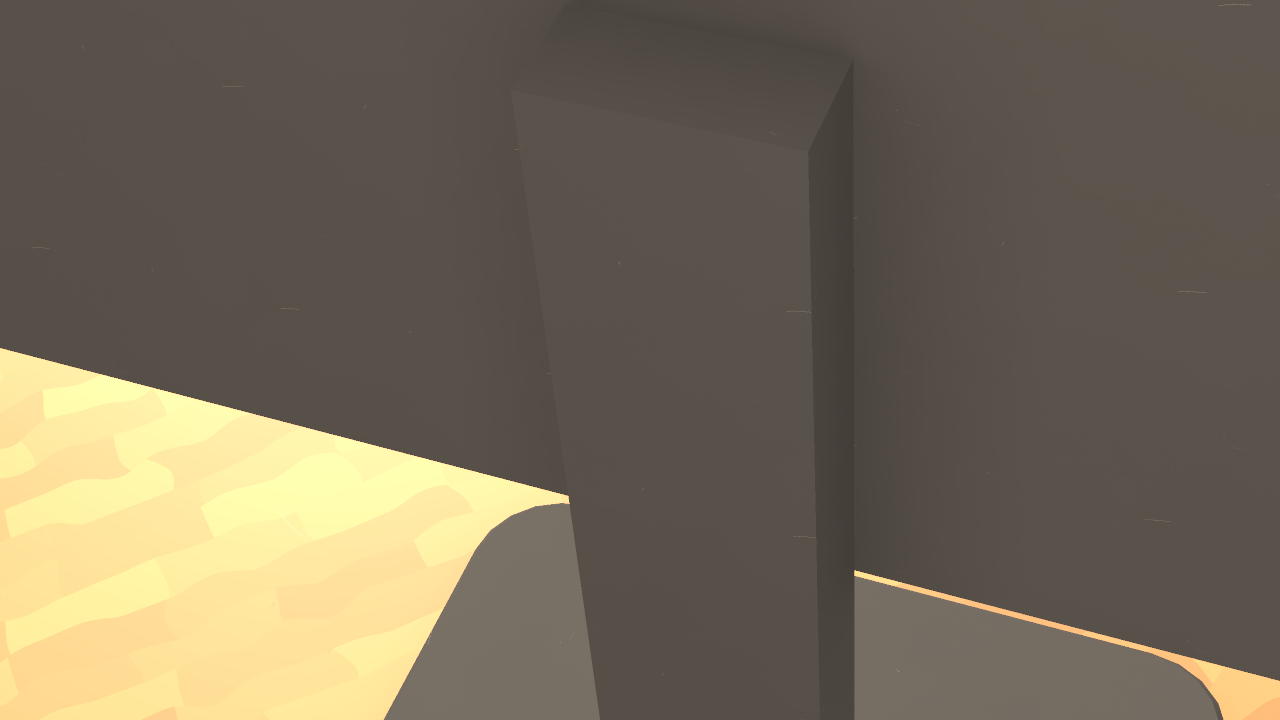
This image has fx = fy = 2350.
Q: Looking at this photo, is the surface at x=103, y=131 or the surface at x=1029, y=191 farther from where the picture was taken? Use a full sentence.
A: As for the surface at x=103, y=131 and the surface at x=1029, y=191, the farther away is the surface at x=103, y=131.
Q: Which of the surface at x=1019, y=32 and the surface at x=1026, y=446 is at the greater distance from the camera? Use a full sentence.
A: Depth comparison of the surface at x=1019, y=32 and the surface at x=1026, y=446: the farther is the surface at x=1026, y=446.
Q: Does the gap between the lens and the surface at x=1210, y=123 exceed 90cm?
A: No.
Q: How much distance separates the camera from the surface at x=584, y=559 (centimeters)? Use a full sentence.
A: Relative to the camera, the surface at x=584, y=559 sits at a depth of 51.0cm.
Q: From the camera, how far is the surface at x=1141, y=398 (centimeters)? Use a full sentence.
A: Along the camera's viewing axis, the surface at x=1141, y=398 is 44.9cm out.
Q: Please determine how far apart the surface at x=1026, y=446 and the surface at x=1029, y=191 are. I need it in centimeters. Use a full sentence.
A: Going straight from the surface at x=1026, y=446 to the surface at x=1029, y=191 covers 6.9cm.
